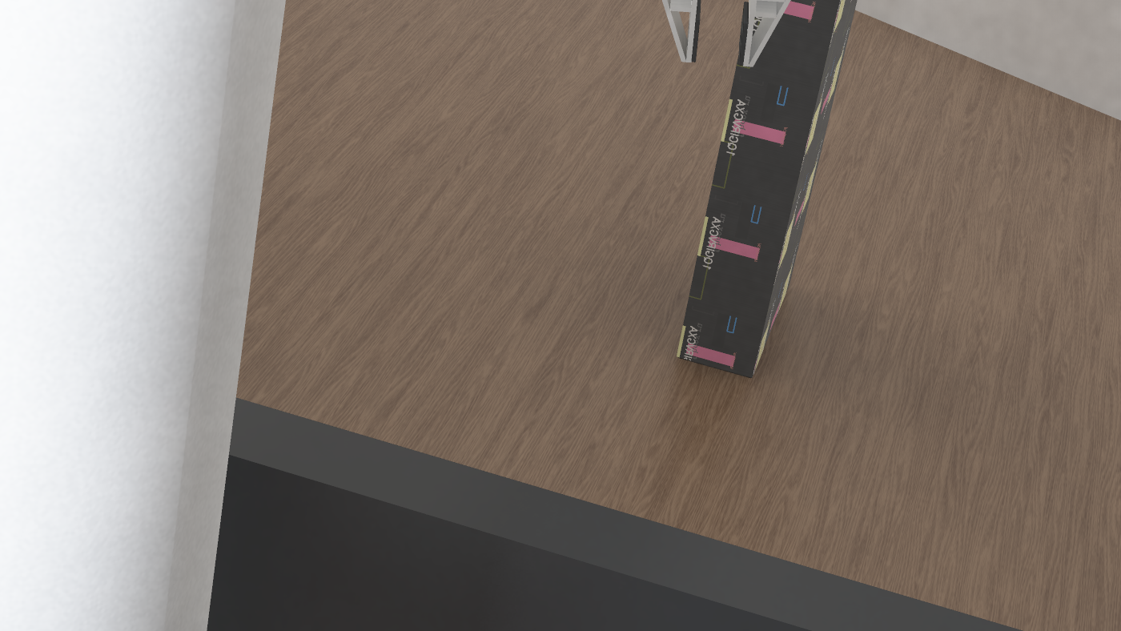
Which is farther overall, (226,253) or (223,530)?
(223,530)

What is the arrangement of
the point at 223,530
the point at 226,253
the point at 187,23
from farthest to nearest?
the point at 223,530 → the point at 226,253 → the point at 187,23

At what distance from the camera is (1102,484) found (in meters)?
2.307

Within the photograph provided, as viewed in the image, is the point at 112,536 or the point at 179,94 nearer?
the point at 179,94

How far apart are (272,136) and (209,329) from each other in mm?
2589

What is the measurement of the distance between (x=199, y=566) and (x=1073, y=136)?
308.4cm

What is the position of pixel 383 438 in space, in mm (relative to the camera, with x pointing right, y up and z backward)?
(-205, -143, -2183)

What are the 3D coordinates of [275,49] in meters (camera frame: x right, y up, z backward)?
(-0.034, 0.032, -0.224)

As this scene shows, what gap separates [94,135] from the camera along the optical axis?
202 mm

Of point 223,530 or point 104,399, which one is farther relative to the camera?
point 223,530

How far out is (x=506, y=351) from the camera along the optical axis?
2.375 m

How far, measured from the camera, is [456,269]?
2.527m

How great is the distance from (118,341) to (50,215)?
1.9 centimetres

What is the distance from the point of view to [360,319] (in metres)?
2.389

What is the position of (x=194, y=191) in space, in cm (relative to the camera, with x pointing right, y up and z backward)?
(-4.2, 1.4, -21.5)

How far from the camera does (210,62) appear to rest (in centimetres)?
20.9

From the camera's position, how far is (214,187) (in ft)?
0.714

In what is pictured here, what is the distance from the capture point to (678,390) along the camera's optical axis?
2.354 metres

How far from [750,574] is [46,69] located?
9.18 inches

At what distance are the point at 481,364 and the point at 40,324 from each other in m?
2.132

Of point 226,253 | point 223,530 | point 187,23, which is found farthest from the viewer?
point 223,530

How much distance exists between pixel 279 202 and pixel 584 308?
46.4 centimetres

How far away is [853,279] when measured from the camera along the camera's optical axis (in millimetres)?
2656
